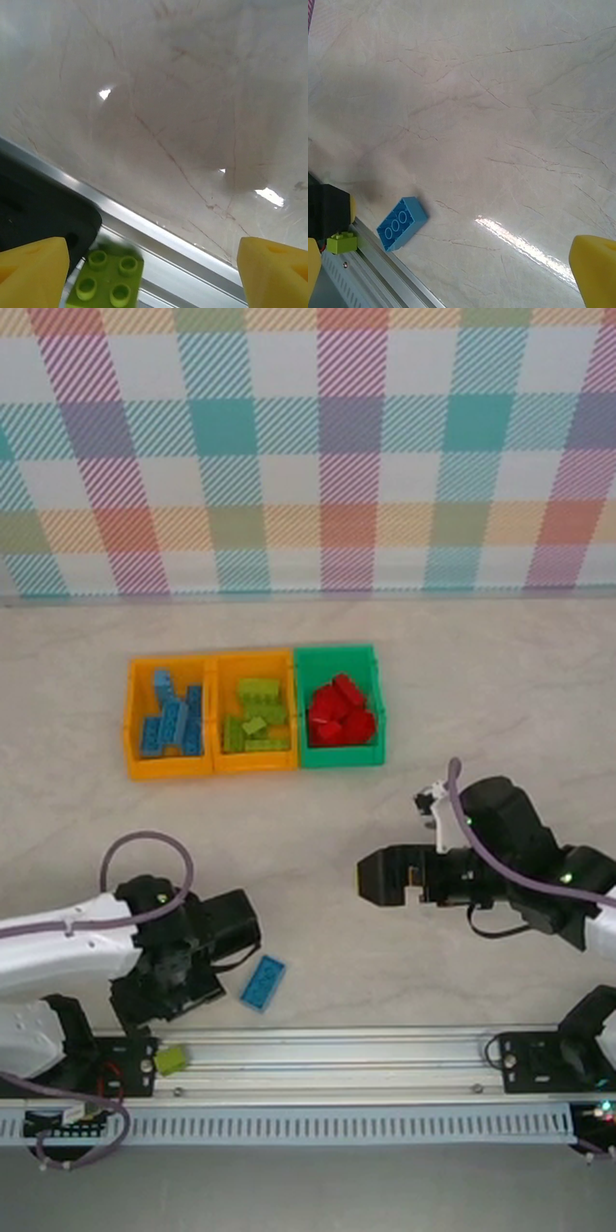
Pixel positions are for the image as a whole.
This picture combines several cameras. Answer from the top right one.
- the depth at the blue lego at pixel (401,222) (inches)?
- 10.8 inches
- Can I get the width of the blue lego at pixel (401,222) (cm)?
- 3.8 centimetres
